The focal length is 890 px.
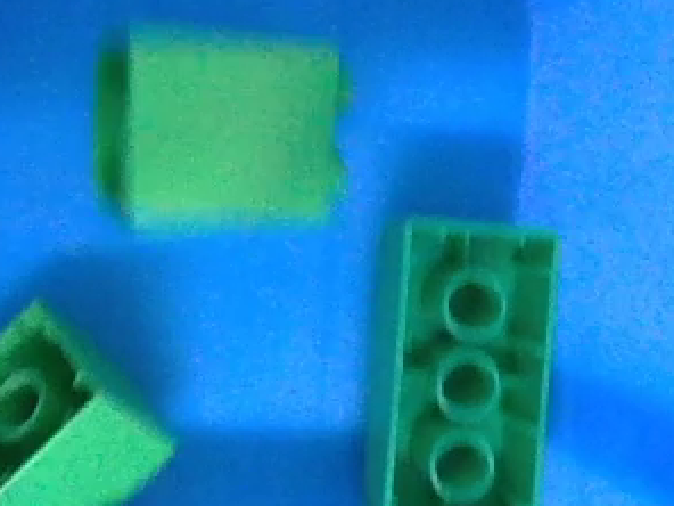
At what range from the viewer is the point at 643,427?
0.518 feet

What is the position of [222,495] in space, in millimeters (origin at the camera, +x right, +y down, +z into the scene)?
(-26, 53, 195)

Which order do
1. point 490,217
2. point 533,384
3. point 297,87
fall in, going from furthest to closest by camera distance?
point 490,217 > point 533,384 > point 297,87

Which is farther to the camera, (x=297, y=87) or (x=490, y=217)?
(x=490, y=217)

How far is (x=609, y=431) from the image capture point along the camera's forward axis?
0.550 feet

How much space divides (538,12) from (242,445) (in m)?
0.115

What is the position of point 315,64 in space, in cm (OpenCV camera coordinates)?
(-0.4, -3.4, 16.2)

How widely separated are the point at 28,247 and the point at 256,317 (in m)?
0.051

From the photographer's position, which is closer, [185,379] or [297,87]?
[297,87]

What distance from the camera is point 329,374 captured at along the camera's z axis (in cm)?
19.8

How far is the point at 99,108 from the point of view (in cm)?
18.4

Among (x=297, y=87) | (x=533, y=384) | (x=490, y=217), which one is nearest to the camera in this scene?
(x=297, y=87)

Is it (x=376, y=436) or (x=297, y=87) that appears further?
(x=376, y=436)

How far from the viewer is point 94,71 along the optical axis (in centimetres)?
18.5

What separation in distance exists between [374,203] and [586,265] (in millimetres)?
47

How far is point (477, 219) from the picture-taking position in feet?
0.667

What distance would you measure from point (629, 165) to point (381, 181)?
0.178 ft

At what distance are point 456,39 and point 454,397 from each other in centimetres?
7.9

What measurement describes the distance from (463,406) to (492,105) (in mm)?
68

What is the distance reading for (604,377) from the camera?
0.558 ft

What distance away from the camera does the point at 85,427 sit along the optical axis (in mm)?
157

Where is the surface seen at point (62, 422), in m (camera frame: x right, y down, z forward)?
(-0.052, 0.032, 0.163)

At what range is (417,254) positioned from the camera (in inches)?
7.18
